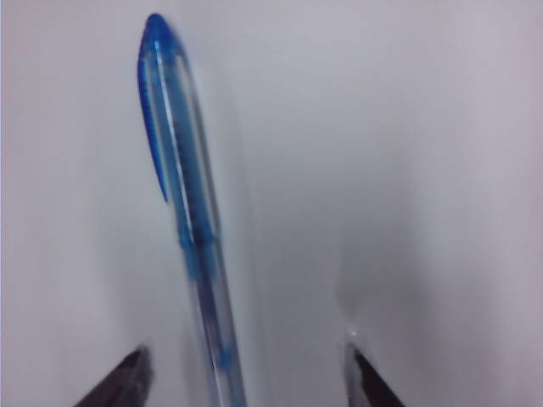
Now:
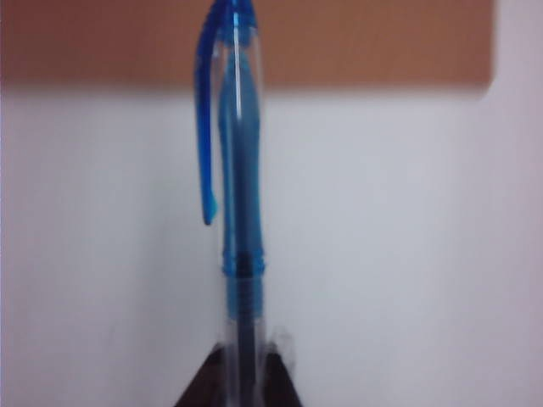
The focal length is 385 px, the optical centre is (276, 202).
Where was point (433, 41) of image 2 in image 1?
out of view
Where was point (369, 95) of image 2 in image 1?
out of view
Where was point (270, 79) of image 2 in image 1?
out of view
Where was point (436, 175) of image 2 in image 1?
out of view
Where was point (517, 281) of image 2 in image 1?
out of view
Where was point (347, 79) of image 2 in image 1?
out of view
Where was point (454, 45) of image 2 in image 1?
out of view
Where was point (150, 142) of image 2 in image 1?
out of view
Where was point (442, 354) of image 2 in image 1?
out of view
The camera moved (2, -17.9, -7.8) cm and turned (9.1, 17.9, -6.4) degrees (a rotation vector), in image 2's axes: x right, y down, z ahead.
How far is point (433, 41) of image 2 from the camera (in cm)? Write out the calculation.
In image 1: out of view, so can't triangulate
Depth ≈ 21.4 cm
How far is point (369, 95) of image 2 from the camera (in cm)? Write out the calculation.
In image 1: out of view, so can't triangulate
Depth ≈ 21.0 cm
